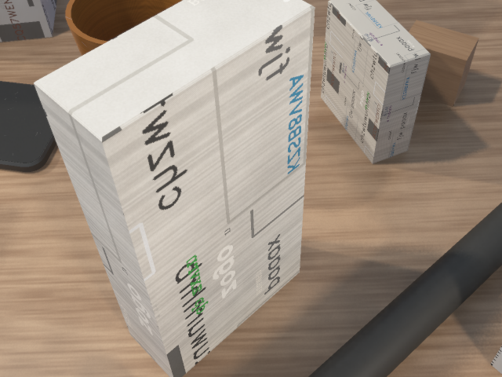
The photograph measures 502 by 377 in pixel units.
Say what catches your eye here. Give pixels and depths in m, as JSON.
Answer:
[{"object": "block", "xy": [445, 60], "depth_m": 0.414}]

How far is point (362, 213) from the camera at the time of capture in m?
0.380

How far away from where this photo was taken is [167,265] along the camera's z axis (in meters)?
0.245

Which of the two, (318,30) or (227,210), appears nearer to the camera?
(227,210)

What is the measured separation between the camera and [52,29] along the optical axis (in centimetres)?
50.4

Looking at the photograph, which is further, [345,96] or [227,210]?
[345,96]

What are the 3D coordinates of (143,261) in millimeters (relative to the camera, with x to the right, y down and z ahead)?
(-40, 27, 231)

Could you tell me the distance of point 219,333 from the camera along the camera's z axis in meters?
0.319

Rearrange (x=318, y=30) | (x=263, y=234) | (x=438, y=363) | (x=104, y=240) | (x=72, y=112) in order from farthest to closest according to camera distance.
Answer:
(x=318, y=30) > (x=438, y=363) > (x=263, y=234) > (x=104, y=240) > (x=72, y=112)

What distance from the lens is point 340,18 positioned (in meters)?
0.377

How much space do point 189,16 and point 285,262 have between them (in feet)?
0.510

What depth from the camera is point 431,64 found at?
42.2cm

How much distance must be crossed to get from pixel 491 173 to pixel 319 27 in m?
0.186

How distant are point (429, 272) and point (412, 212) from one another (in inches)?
2.43

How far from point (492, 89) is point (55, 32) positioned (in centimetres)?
34.2

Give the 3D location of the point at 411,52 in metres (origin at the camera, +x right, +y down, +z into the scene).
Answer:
(0.090, -0.076, 0.350)

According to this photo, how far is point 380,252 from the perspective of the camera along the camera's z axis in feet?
1.185

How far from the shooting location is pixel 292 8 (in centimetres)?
21.8
